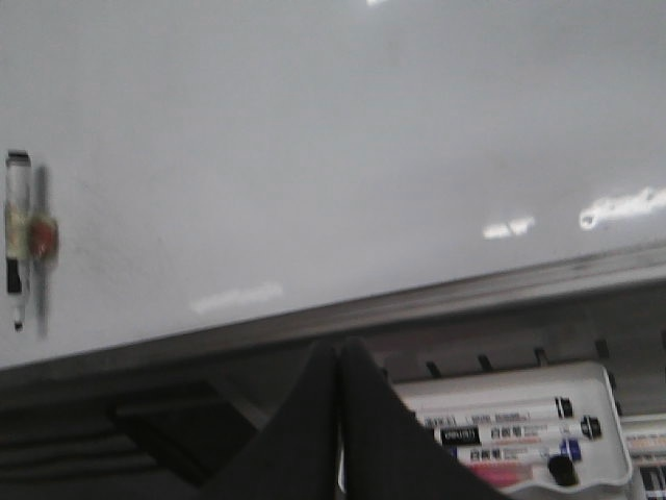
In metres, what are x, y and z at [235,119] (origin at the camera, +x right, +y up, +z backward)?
(-0.064, 0.076, -0.323)

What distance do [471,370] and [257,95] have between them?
0.255 metres

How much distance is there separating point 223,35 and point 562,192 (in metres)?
0.223

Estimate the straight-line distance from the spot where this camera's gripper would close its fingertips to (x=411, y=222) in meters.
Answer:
0.176

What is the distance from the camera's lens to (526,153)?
0.851 feet

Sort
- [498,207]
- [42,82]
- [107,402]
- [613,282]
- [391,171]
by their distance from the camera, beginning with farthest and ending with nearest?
[107,402] → [42,82] → [391,171] → [498,207] → [613,282]

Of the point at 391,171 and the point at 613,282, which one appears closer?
the point at 613,282

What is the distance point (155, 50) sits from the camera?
0.345 metres

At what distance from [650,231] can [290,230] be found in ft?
0.621

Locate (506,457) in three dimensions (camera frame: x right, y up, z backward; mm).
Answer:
(118, -153, -359)

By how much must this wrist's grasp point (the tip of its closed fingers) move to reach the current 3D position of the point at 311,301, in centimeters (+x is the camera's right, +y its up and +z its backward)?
(-1.6, -0.6, -19.2)

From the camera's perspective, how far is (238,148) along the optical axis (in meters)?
0.323

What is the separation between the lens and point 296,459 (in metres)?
0.070

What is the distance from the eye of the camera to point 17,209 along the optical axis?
37.0cm

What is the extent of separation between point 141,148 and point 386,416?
0.321 metres

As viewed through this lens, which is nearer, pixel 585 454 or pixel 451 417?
pixel 585 454

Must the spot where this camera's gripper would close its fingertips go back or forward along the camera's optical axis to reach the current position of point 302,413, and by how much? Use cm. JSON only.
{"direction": "back", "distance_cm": 3.5}

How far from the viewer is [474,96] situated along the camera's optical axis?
26.8 centimetres

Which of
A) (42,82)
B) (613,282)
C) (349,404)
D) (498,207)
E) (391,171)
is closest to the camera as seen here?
(349,404)

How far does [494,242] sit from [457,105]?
75mm

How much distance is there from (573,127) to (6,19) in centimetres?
41.9

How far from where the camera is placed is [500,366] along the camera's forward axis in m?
0.384

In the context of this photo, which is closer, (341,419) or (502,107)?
(341,419)

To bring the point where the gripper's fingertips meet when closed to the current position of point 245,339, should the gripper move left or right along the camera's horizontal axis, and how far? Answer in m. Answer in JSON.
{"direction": "left", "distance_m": 0.059}

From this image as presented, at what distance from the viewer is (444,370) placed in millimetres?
397

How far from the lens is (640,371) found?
0.362 meters

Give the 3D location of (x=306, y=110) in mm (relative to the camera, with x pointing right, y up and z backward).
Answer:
(-18, 76, -304)
